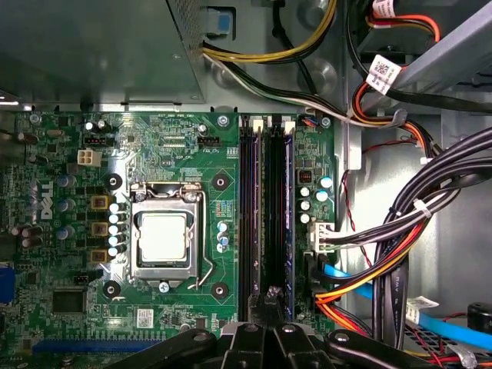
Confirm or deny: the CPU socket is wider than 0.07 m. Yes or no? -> no
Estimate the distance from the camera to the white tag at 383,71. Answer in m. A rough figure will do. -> 0.15
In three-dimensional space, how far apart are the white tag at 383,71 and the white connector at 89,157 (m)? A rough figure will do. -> 0.18
